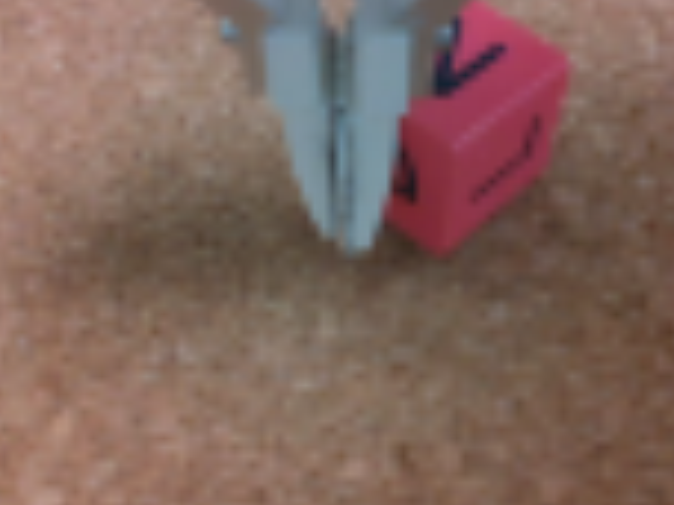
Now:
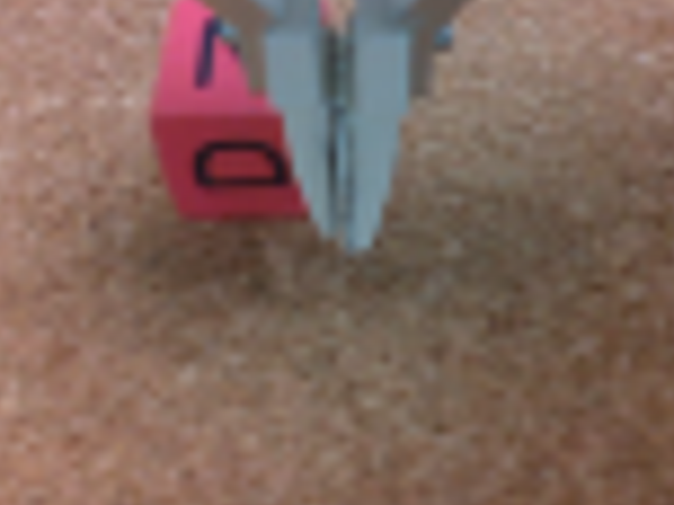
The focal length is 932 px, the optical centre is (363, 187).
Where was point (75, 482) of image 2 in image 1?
[407, 409]
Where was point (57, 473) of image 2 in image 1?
[388, 399]
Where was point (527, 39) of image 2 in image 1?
out of view
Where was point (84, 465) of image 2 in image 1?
[413, 392]
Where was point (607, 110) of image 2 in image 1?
out of view
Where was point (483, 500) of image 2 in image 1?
out of view
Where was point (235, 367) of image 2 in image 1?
[545, 305]
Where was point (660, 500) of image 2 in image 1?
out of view
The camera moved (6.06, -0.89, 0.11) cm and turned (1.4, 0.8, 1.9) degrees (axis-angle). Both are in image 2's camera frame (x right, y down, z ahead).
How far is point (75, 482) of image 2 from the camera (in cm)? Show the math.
Match in image 1: (407, 409)
Lens distortion: small
Corrected for the turn = (407, 409) rotated by (-1.4, -0.8, -1.9) degrees = (402, 432)
Parallax in x = 402 − 75 = 327 px
Pixels from centre = 402 − 363 = 39 px
Depth = (focal length × move right − pixels from centre × move ahead) / parallax = (932 × 6.06 − 39 × 0.11) / 327 = (5647.92 − 4.29) / 327 = 5643.63 / 327 = 17.3 cm
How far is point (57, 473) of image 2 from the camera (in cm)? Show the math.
Match in image 1: (388, 399)
Lens distortion: small
Corrected for the turn = (388, 399) rotated by (-1.4, -0.8, -1.9) degrees = (383, 422)
Parallax in x = 383 − 57 = 326 px
Pixels from centre = 383 − 363 = 20 px
Depth = (focal length × move right − pixels from centre × move ahead) / parallax = (932 × 6.06 − 20 × 0.11) / 326 = (5647.92 − 2.2) / 326 = 5645.72 / 326 = 17.3 cm
